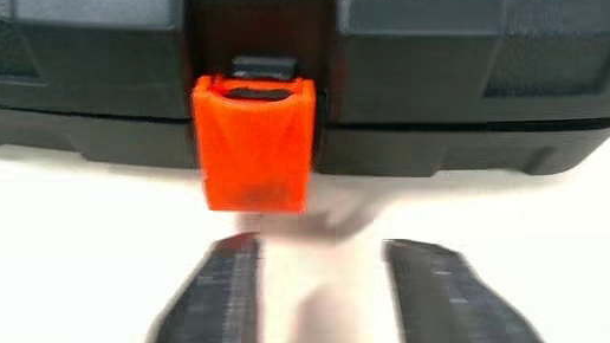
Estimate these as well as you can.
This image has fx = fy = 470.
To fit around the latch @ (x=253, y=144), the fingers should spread three centimetres.
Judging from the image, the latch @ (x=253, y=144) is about four centimetres long.
